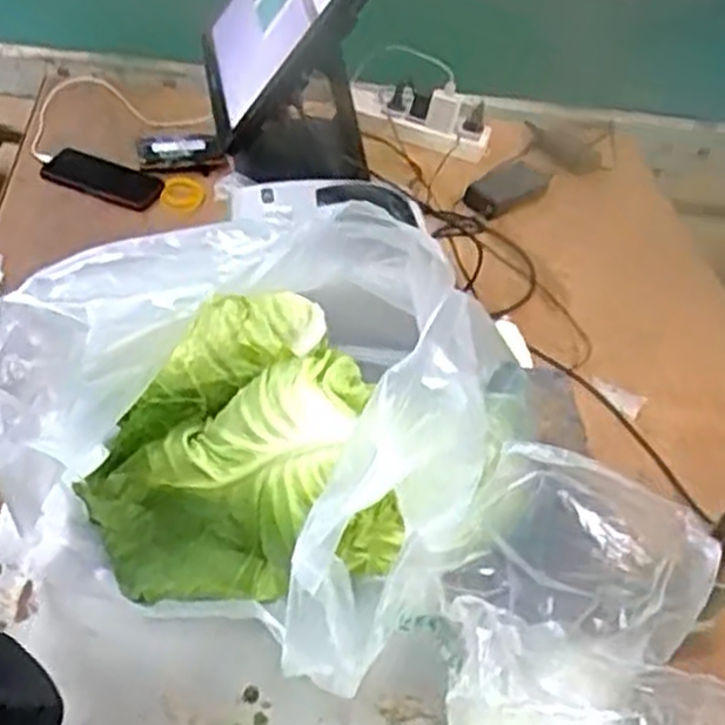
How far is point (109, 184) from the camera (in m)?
1.26
